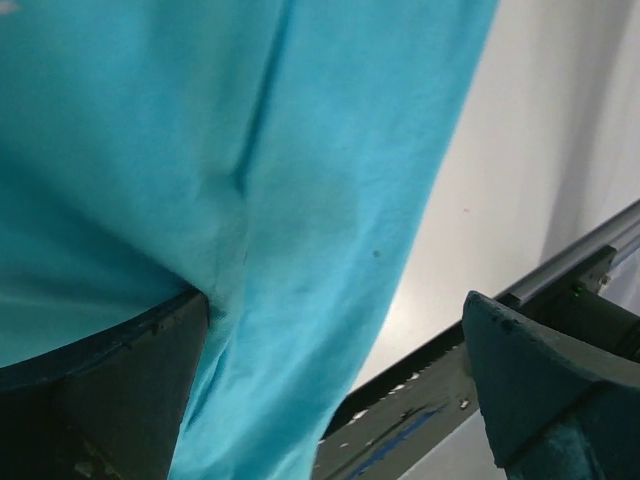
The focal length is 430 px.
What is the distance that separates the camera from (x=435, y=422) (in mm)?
343

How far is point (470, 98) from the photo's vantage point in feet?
0.64

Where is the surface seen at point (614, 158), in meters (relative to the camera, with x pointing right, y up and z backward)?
(0.243, 0.068, -0.350)

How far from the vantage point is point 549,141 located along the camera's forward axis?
263 mm

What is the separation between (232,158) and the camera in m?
0.13

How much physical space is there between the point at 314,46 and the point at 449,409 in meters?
0.31

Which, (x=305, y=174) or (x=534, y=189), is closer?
(x=305, y=174)

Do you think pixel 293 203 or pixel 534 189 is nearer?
pixel 293 203

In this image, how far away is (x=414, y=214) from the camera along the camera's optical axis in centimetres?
19.6

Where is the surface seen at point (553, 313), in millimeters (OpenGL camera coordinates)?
(210, -66, -385)

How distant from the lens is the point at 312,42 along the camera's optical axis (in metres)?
0.13

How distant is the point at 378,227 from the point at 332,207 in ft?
0.10

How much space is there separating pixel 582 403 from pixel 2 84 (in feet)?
0.43

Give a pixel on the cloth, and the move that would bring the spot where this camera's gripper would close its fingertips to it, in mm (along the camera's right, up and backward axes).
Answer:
[210, 149], offset (-32, 44, 23)

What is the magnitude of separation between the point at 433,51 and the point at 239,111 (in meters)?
0.08

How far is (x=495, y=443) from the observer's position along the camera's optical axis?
0.12 m

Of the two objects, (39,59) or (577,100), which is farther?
(577,100)

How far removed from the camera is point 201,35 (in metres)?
0.11
